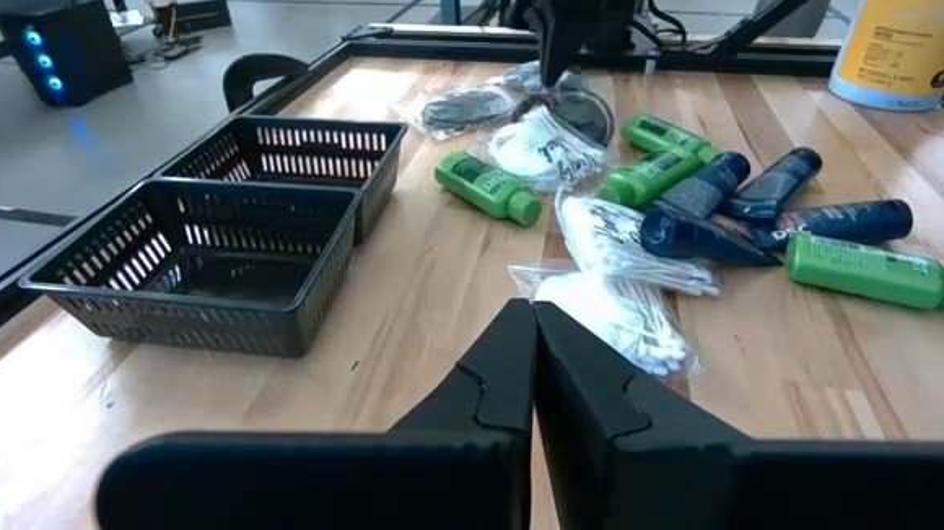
Prompt: To crop this photo so the green tube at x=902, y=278 stays in but the white packet at x=612, y=303 is cut off, which side should I trim from, right or left?
Response: left

Prompt: If the photo is rotated 180 degrees, on which side of the white packet at x=612, y=303 does the green tube appear, left or right?
Response: left

